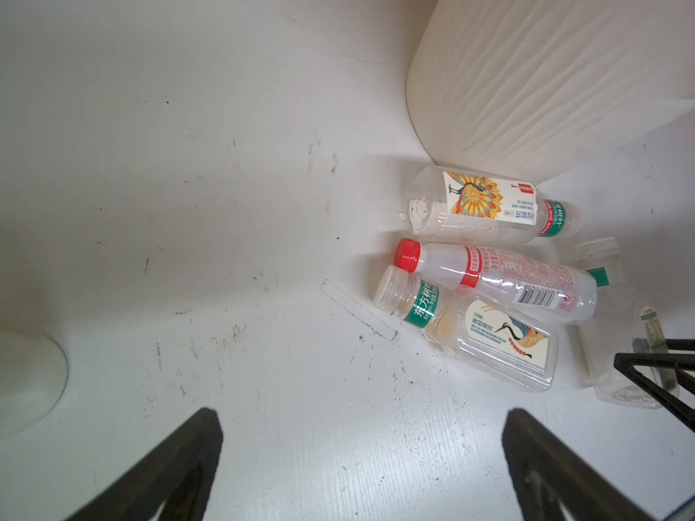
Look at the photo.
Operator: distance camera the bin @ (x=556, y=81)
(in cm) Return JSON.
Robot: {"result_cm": 20}
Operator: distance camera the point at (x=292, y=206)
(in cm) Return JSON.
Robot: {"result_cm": 28}
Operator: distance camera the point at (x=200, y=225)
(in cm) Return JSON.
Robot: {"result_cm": 26}
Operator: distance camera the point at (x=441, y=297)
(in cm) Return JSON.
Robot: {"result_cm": 25}
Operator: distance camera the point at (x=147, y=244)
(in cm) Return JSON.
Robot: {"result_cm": 25}
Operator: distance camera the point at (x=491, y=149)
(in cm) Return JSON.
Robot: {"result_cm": 28}
